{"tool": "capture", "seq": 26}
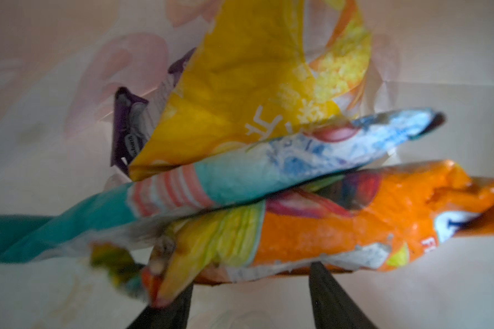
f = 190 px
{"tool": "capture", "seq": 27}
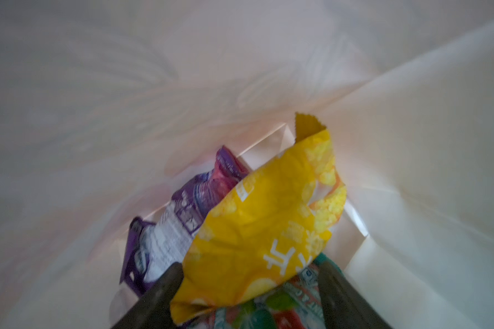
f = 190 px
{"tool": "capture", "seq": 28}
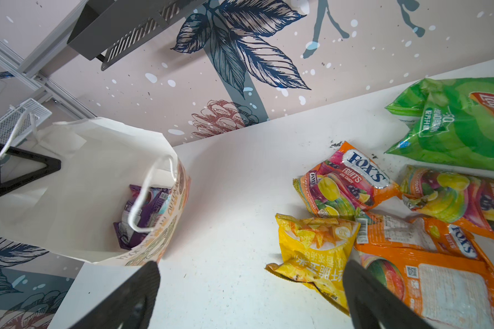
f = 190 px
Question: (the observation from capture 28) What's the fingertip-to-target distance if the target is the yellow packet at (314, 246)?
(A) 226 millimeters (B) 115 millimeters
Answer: (A) 226 millimeters

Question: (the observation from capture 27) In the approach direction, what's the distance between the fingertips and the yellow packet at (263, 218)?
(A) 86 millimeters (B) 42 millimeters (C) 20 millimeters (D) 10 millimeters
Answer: (D) 10 millimeters

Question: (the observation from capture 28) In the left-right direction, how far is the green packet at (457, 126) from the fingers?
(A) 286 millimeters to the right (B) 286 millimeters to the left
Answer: (A) 286 millimeters to the right

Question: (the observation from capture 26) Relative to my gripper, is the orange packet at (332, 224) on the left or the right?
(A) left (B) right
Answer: (B) right

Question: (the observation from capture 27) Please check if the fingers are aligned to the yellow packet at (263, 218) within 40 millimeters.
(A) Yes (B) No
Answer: (A) Yes

